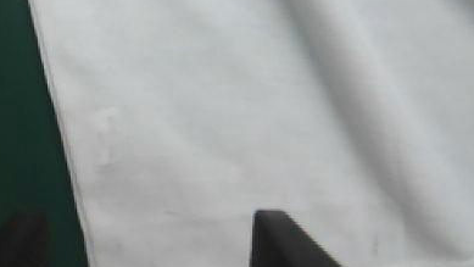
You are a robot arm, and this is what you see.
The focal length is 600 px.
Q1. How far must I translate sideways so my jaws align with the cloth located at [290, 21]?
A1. 5.4 cm right

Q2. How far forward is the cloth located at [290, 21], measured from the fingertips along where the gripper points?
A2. roughly 12.4 cm

